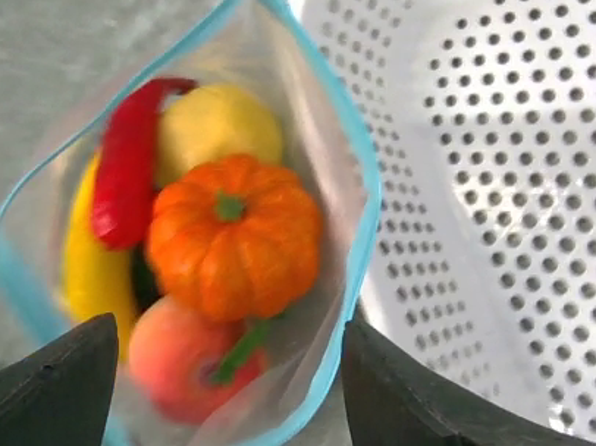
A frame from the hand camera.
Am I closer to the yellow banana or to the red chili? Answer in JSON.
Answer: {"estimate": "red chili"}
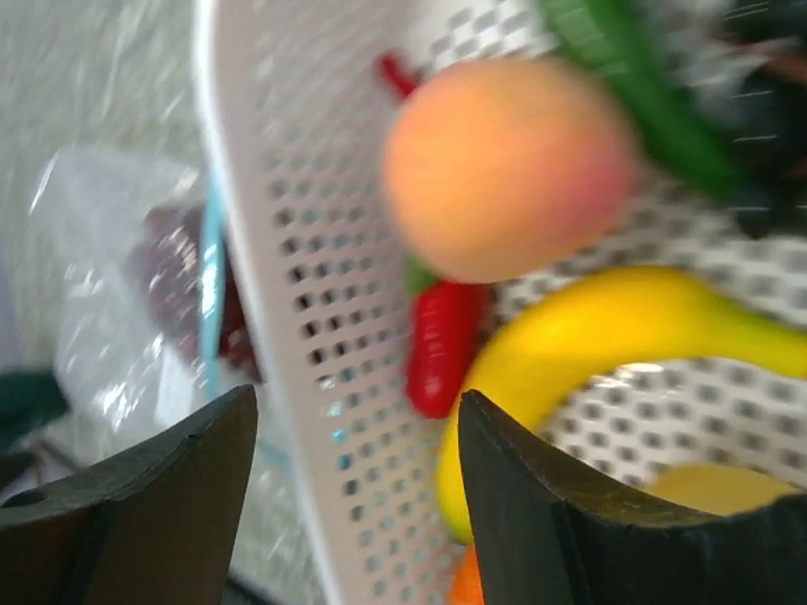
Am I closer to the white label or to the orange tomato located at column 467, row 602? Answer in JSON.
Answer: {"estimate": "orange tomato"}
